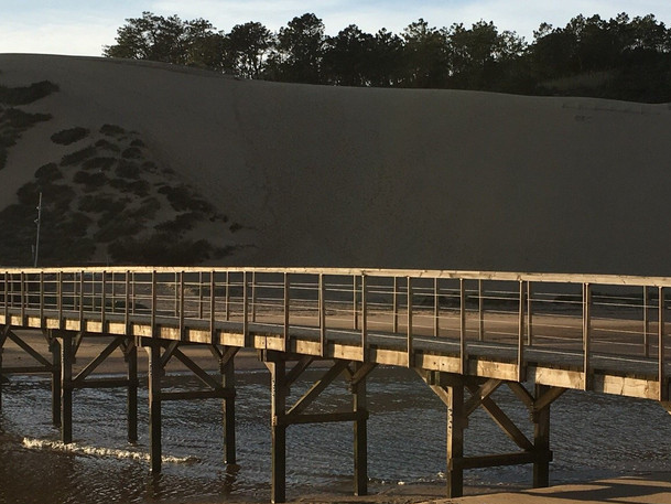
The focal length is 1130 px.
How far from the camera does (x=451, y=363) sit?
13290mm

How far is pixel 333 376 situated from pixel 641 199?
58454 mm

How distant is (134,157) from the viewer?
7920 cm

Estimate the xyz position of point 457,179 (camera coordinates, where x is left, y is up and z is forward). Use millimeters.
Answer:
(-8521, 5053, 78469)

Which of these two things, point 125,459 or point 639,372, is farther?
point 125,459

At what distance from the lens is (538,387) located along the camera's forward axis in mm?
14787

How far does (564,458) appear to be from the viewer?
63.2 feet

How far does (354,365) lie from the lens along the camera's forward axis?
56.7 ft

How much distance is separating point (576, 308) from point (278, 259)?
26500 millimetres

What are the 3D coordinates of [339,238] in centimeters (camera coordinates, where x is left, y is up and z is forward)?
(-30, 84, 7275)

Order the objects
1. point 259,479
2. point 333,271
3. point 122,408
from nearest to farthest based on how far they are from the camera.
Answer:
point 333,271
point 259,479
point 122,408

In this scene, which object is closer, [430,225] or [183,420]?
[183,420]

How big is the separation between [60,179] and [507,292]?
111 ft

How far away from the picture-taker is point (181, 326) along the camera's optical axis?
752 inches

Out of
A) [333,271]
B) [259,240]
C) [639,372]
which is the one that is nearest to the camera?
[639,372]

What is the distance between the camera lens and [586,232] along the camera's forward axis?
68.6 metres

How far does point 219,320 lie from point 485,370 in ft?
29.3

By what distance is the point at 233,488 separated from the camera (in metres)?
17.6

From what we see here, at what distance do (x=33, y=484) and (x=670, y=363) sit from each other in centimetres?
1103

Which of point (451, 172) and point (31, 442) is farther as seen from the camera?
point (451, 172)

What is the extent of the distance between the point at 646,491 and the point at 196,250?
176 ft

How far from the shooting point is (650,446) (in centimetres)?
2049

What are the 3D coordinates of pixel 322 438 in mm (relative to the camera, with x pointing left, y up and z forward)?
(254, -3569, 21497)
